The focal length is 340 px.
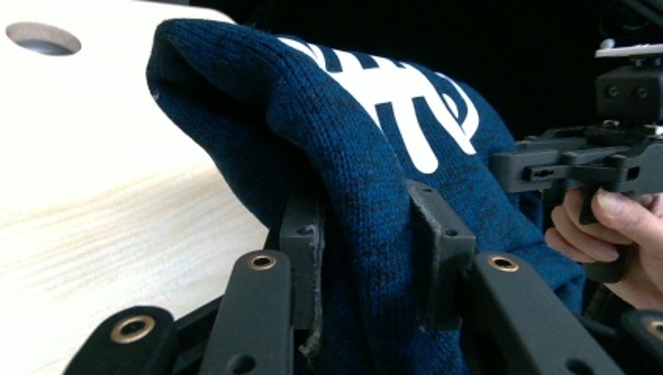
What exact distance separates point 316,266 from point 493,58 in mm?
1141

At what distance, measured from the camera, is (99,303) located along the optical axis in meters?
0.185

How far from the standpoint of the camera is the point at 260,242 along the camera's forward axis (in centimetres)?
26.3

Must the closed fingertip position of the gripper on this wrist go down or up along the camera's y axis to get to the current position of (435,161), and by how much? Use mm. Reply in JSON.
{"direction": "up", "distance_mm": 19}

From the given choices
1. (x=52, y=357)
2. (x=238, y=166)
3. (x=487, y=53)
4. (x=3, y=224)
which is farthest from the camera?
(x=487, y=53)

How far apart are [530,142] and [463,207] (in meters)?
0.107

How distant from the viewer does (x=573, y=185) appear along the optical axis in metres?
0.200

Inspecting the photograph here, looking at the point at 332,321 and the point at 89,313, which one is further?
the point at 89,313

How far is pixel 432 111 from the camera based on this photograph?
0.554ft

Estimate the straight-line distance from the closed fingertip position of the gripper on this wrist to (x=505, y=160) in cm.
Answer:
12.3

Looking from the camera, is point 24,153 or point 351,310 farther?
point 24,153

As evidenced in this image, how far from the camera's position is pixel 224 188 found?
281 mm

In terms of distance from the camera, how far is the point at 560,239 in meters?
0.249

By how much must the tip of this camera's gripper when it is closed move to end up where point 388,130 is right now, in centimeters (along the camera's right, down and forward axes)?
(1.4, -3.2, 2.9)

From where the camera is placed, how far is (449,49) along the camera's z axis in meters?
1.095

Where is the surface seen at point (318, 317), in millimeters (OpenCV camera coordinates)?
(-3, 31, 79)

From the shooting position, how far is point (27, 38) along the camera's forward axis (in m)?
0.300

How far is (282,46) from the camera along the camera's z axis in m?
0.088

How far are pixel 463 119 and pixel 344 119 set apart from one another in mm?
135

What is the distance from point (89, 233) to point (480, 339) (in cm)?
22.7

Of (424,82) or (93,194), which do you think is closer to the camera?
(424,82)

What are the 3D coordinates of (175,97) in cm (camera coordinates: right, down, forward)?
(-4.7, -2.7, 10.3)

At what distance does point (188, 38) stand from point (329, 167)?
0.175 ft

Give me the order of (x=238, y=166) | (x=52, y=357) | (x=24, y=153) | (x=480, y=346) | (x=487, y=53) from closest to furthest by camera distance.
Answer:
(x=480, y=346) < (x=238, y=166) < (x=52, y=357) < (x=24, y=153) < (x=487, y=53)

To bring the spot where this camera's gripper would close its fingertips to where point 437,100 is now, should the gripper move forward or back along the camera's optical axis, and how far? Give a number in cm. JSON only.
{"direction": "forward", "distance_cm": 6.2}

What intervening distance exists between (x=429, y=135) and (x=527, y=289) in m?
0.108

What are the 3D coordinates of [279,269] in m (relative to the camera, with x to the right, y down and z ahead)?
(-0.010, 0.016, 0.068)
